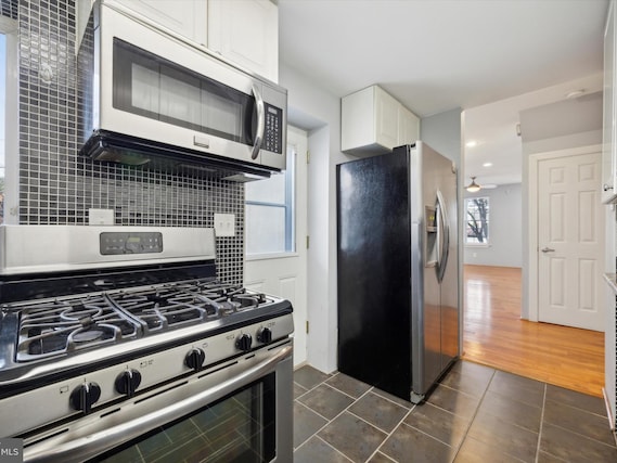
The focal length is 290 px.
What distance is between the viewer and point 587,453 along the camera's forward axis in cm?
157

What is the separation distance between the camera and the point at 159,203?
132 centimetres

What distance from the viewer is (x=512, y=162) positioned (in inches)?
240

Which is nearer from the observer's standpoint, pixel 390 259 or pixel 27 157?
pixel 27 157

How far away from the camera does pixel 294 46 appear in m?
1.93

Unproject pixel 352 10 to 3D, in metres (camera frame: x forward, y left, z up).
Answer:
(1.63, -0.25, 1.25)

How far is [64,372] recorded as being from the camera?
1.89ft

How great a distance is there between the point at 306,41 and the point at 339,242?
59.3 inches

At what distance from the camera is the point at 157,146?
3.28 feet

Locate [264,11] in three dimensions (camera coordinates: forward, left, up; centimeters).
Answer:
(149, 24, 116)

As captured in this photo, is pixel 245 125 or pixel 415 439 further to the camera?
pixel 415 439

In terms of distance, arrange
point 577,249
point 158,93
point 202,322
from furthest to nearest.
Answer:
point 577,249 → point 158,93 → point 202,322

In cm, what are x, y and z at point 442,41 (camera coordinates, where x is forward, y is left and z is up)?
(193, -88, 125)

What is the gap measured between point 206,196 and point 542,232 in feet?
13.9

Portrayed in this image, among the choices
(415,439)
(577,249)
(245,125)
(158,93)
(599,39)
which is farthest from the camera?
(577,249)

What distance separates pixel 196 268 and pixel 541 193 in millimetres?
4338

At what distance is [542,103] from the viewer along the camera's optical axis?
132 inches

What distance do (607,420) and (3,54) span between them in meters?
3.60

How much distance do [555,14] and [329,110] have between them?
4.86 feet

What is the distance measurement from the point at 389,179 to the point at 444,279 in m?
0.88

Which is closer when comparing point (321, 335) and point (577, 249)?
point (321, 335)

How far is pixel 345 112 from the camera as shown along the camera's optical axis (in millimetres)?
2578

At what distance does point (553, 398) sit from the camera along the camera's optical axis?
2084 mm
